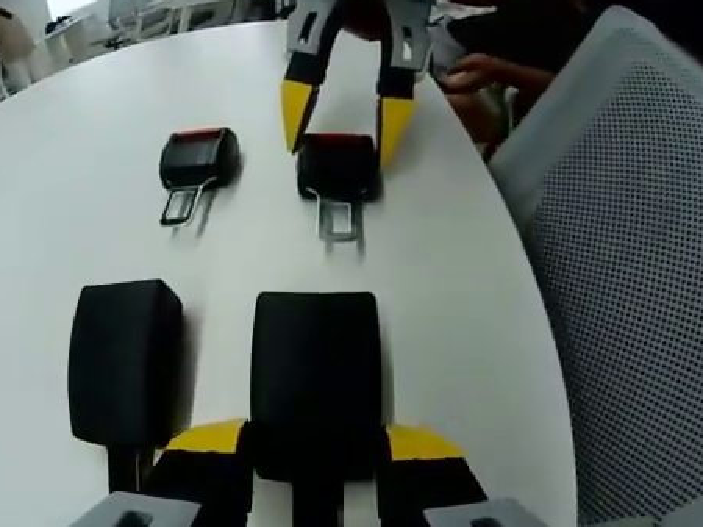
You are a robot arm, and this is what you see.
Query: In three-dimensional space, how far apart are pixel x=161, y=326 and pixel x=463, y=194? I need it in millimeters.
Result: roughly 202 mm
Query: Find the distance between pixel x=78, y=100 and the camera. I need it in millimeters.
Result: roughly 308 mm
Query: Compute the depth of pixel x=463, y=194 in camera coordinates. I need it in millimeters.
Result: roughly 220 mm
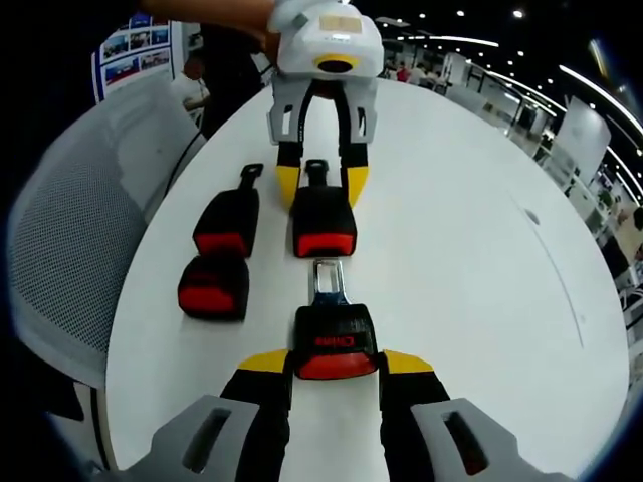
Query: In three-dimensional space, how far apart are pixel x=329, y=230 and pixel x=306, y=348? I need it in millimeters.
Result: roughly 90 mm
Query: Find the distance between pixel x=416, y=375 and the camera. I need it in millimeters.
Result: roughly 74 mm
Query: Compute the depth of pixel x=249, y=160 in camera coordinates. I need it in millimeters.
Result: roughly 282 mm
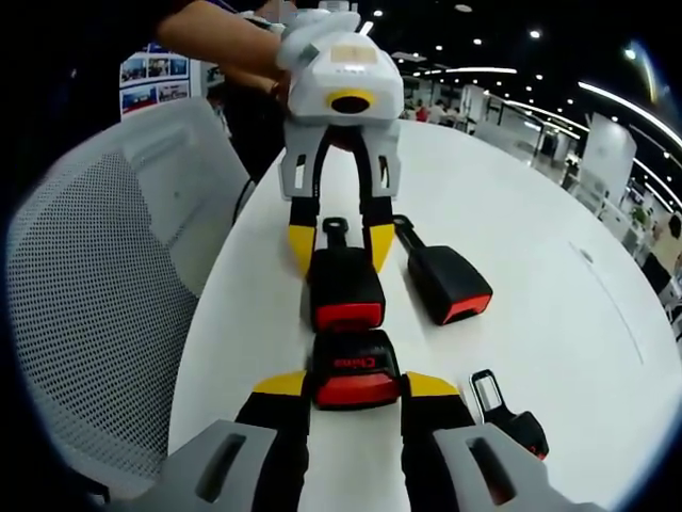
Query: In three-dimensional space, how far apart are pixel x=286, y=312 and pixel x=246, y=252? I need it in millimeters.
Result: roughly 93 mm
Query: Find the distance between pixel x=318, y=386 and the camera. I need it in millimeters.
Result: roughly 108 mm
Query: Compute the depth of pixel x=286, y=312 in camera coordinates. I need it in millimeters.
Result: roughly 173 mm
